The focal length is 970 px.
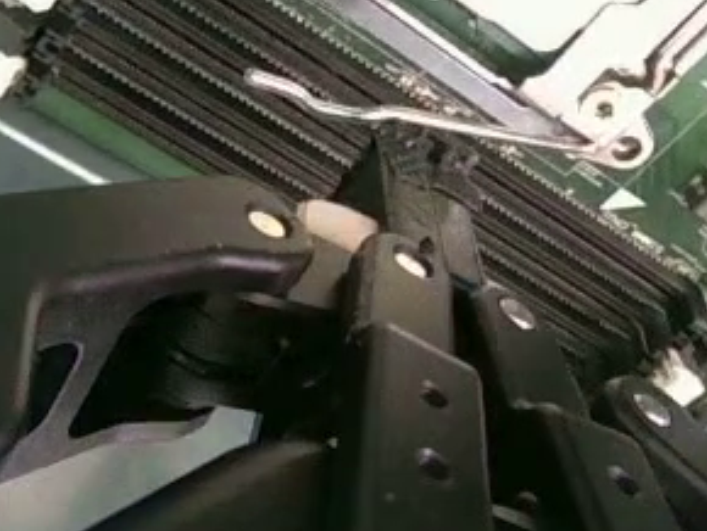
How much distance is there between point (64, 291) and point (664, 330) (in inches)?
5.92

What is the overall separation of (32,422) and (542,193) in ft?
0.405

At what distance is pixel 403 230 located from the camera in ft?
0.431

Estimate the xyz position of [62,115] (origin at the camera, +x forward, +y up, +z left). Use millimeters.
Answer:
(186, 29, 56)

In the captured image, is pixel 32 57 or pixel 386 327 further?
pixel 32 57

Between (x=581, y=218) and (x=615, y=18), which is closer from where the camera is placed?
(x=615, y=18)

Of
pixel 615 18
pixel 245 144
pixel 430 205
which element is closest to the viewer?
pixel 430 205

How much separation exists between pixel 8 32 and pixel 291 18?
0.049 meters

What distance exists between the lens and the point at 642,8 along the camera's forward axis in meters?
0.161

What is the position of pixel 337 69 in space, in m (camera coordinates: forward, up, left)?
(0.178, 0.036, 0.003)

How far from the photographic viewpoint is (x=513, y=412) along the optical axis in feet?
0.345

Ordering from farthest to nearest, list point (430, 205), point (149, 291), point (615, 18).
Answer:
point (615, 18)
point (430, 205)
point (149, 291)

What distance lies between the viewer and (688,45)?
0.166m

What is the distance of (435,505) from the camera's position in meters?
0.078

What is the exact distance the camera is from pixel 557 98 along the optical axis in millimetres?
173

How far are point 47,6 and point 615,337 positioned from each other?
133 millimetres

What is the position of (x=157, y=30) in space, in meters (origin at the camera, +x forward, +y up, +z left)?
(0.172, 0.042, 0.035)

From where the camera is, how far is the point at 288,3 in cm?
17.1

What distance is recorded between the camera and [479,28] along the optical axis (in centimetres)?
16.9

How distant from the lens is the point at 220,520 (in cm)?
7.6

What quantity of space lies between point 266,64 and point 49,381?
0.099m

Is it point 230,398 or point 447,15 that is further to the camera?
point 447,15
